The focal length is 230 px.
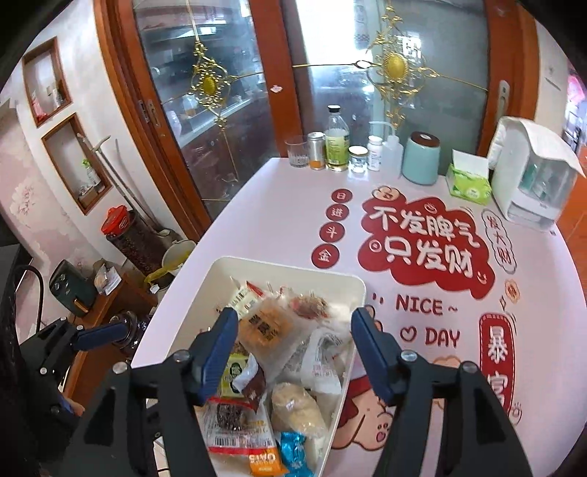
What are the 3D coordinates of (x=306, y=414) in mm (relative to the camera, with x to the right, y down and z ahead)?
(14, 184, 207)

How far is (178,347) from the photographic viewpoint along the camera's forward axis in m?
0.27

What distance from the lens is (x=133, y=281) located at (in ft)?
3.55

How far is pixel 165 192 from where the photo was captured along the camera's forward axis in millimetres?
1065

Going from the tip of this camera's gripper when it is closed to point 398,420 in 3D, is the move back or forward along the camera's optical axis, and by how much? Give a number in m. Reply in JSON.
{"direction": "back", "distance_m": 0.083}

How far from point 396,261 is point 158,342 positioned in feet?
1.60

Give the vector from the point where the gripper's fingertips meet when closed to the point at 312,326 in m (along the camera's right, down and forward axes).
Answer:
(0.023, 0.064, 0.166)

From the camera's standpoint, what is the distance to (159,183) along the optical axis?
3.325 ft

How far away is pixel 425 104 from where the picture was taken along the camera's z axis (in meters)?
0.45

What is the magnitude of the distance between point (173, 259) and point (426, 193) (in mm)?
1385

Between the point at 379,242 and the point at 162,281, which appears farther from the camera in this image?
the point at 162,281

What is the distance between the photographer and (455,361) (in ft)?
0.84

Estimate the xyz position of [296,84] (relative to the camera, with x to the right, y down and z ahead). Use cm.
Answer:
(0.6, -50.0, 53.4)

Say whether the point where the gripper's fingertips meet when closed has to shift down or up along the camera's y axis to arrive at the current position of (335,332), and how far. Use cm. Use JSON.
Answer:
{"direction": "down", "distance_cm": 6.6}

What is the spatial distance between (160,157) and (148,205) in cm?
43.5

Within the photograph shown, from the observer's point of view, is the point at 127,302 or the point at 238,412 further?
the point at 127,302

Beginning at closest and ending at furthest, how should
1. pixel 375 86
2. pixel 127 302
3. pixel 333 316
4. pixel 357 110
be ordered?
pixel 333 316
pixel 375 86
pixel 357 110
pixel 127 302

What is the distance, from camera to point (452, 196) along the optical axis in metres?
0.50

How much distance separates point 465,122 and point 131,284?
1672 millimetres

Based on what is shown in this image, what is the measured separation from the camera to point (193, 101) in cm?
67.5

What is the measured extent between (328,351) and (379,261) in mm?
211

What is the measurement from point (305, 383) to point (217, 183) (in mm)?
983

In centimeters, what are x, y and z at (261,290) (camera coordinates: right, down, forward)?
(-5.7, 6.6, 38.9)

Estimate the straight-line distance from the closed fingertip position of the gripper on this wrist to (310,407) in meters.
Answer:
0.17

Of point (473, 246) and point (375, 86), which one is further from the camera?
point (375, 86)

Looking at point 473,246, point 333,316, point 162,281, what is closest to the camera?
point 333,316

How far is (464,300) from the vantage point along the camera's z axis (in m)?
0.32
